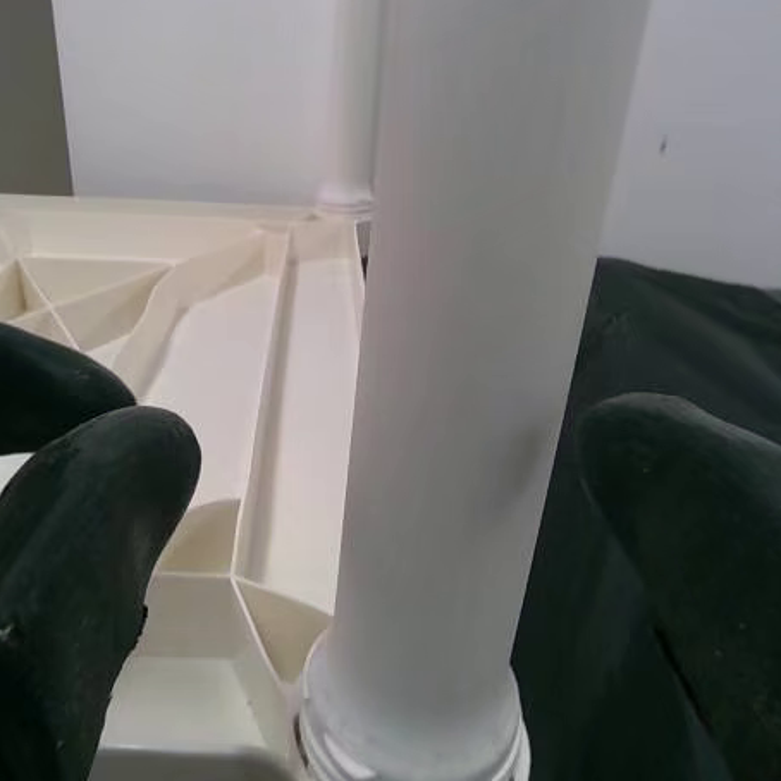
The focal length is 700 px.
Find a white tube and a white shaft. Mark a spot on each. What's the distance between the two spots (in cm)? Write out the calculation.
White tube: pixel (351, 119), depth ~ 50.7 cm
White shaft: pixel (511, 50), depth ~ 8.5 cm
Gap across the image ~ 13.8 cm
Depth gap = 50.7 - 8.5 = 42.2 cm
Straight-line distance = sqrt(gap across the image**2 + depth gap**2) = sqrt(13.8**2 + 42.2**2) = 44.4 cm
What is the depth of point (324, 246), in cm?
49.1
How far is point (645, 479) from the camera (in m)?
0.086
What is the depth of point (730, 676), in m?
0.067
